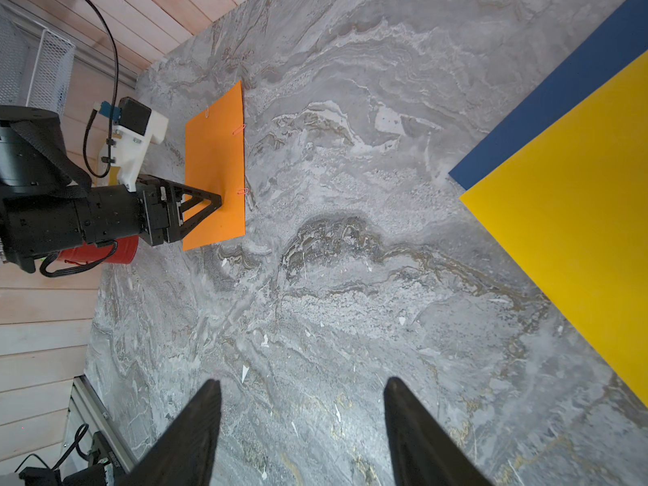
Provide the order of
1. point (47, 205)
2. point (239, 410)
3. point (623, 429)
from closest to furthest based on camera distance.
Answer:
point (623, 429), point (47, 205), point (239, 410)

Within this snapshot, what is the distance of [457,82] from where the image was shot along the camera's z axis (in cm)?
22.5

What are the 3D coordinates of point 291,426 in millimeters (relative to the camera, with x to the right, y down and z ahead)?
(-34, 173, 275)

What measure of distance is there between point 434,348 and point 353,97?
0.750ft

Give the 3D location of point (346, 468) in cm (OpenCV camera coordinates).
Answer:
(1.8, 18.2, 23.9)

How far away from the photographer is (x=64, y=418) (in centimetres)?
64.8

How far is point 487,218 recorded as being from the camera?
0.200 m

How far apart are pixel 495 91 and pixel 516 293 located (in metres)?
0.137

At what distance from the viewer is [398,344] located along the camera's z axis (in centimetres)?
22.7

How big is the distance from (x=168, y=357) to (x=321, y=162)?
37.3 centimetres

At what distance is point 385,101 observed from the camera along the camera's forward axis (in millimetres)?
257

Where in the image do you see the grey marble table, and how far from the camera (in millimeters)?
(351, 295), 255 millimeters

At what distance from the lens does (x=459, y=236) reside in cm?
21.2

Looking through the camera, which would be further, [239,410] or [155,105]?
[155,105]

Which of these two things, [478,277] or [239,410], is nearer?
[478,277]

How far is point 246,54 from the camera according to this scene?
15.36 inches

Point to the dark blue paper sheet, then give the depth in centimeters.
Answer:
(562, 92), 18.7 centimeters

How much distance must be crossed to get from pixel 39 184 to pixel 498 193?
36.4 centimetres

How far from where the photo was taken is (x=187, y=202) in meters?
0.313
